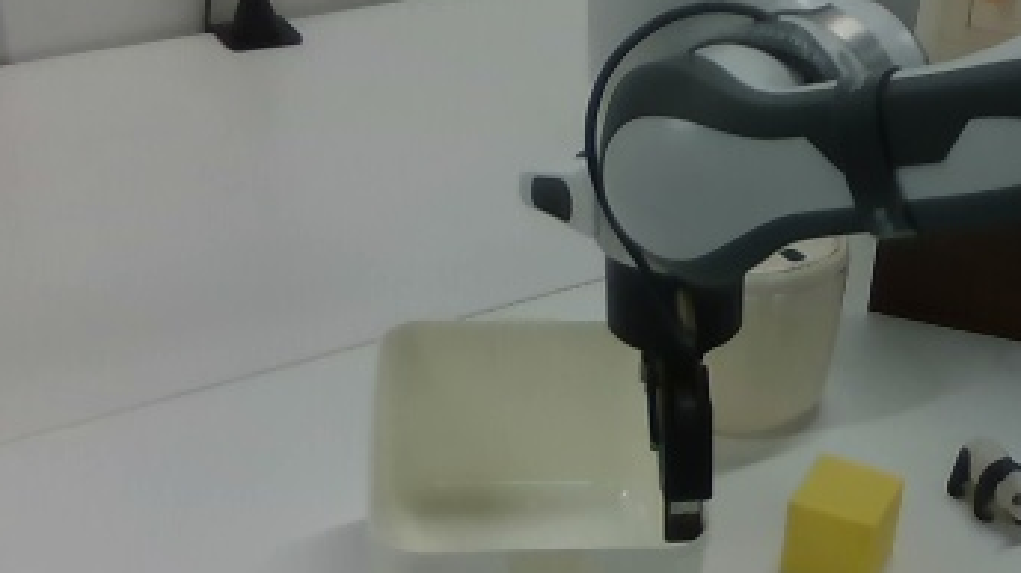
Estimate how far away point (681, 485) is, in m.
0.964
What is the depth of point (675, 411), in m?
0.942
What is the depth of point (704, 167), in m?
0.752
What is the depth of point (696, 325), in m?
0.949
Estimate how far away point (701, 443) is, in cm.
94.9
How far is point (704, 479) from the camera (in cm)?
95.9
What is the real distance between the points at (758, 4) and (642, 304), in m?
0.181
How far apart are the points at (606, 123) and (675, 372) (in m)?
0.207
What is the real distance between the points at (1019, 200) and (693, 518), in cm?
35.5
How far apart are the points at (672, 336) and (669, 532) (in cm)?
12.1
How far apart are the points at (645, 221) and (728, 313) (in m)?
0.187
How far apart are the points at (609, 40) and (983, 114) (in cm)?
24.3
